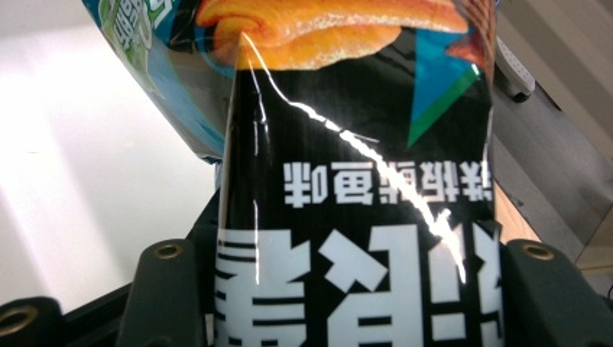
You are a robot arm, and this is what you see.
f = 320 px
Q1. Pixel (545,94) is how far from the camera?
A1. around 1768 mm

Q2. is pixel (127,146) more distant from the lens than pixel (434,161)
Reply YES or NO.
A2. YES

Q3. Does the camera see pixel (511,77) at a greater distance than pixel (64,219)? Reply YES or NO.
A3. YES

Q4. Tell me how far it is between pixel (64,219) and pixel (380,107).
A4. around 270 mm

Q5. Compute the depth of pixel (375,23) in camera coordinates.
A5. around 62 mm

Q6. camera to pixel (380,107) distance pls
A6. around 62 mm

Q7. What's the length of the vector from pixel (375,23) to pixel (511,77)?
A7. around 1846 mm

